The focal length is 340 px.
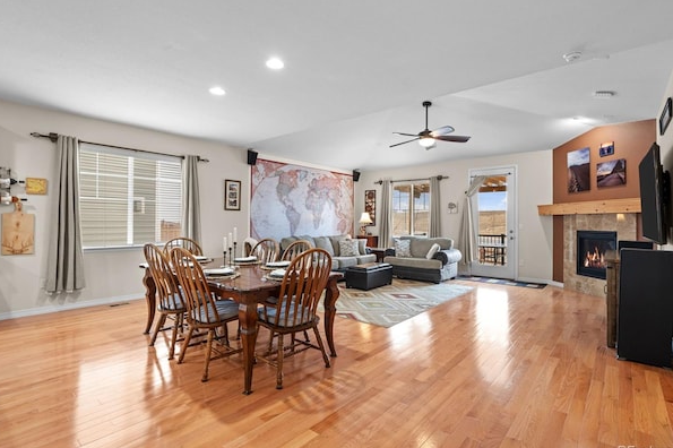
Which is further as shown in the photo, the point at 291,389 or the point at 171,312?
the point at 171,312

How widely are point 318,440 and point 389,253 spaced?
619cm

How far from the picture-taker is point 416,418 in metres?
2.14

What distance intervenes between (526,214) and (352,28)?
6.12m

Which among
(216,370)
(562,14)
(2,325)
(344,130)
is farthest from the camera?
(344,130)

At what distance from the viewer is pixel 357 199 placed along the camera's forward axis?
9.70 metres

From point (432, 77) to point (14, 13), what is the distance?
3332 millimetres

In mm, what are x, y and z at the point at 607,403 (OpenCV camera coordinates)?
(1832, 1210, 2367)

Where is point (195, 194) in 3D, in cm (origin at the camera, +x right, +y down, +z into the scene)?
(-236, -50, 564)

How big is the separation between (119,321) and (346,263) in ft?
13.8

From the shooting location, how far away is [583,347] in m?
3.40

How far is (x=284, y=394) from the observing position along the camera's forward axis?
95.2 inches

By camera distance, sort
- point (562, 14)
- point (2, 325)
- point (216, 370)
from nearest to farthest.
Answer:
point (562, 14)
point (216, 370)
point (2, 325)

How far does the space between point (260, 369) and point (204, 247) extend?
142 inches

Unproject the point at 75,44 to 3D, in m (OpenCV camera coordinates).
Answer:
(-2.12, -1.45, 2.70)

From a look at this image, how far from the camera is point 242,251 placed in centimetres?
638

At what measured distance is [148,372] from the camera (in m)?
2.70

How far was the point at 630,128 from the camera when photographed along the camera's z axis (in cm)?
531

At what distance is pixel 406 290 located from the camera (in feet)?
20.0

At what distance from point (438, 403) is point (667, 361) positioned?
2.20 meters

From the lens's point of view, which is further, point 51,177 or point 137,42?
point 51,177

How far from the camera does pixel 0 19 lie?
2351 millimetres

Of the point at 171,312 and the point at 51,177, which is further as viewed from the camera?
the point at 51,177
